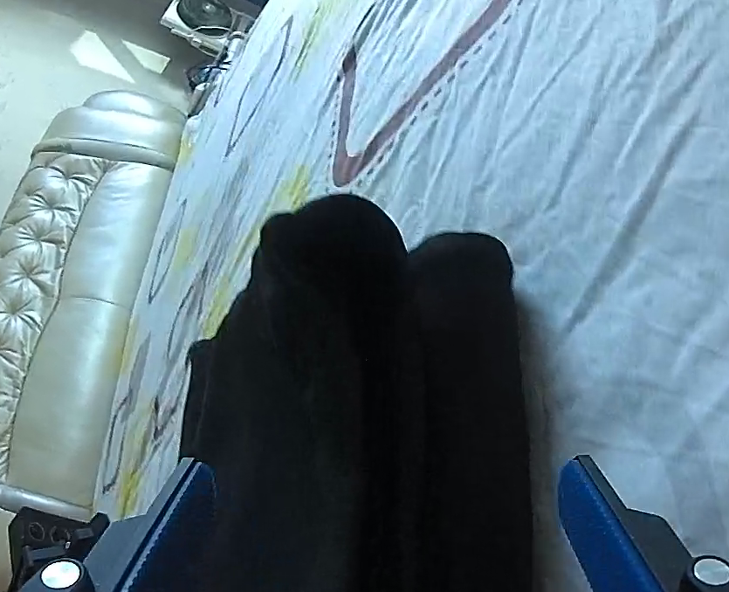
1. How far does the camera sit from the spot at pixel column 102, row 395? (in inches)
53.0 in
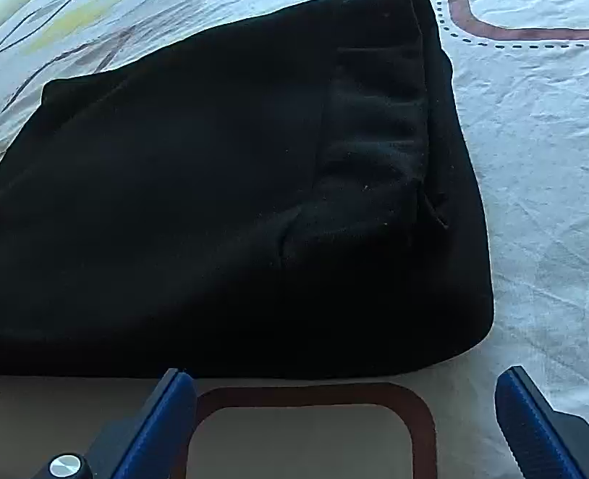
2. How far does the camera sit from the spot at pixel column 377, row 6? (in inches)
7.2 in
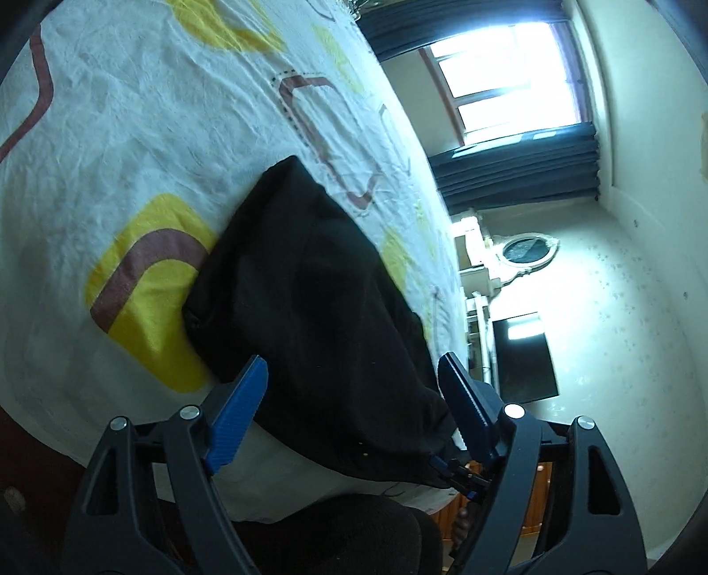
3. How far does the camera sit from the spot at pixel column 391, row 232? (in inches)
18.3 in
